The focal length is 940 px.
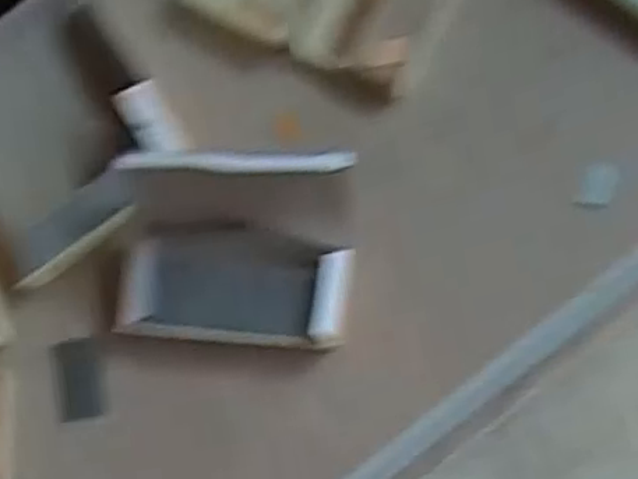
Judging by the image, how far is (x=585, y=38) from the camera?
55.0 centimetres

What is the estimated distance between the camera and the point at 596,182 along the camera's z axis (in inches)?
21.24

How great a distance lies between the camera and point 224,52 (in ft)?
1.913

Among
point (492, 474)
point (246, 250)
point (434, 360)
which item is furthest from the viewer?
point (492, 474)

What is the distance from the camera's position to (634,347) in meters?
1.313

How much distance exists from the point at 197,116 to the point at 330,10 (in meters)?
0.103

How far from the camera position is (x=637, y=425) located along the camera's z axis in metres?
1.301

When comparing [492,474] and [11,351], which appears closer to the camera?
[11,351]

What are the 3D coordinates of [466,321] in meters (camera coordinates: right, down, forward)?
(0.093, 0.052, 0.592)

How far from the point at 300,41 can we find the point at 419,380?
0.727ft

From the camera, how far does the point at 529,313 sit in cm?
58.2

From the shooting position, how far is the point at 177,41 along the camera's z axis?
578mm

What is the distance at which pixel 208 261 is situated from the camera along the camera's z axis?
1.713ft

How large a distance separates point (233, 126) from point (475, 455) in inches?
32.97

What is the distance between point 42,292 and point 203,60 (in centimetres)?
16.9

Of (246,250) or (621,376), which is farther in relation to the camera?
(621,376)

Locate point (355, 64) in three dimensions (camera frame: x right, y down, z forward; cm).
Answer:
(2.0, -9.8, 54.7)

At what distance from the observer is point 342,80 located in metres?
0.553

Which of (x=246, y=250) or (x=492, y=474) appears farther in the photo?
(x=492, y=474)

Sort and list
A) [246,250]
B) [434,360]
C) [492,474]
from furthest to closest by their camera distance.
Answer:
[492,474] → [434,360] → [246,250]

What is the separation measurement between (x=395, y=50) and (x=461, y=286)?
0.495 ft

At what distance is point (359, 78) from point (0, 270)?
0.233 metres

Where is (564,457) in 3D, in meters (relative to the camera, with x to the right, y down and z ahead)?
(0.344, 0.305, 1.293)
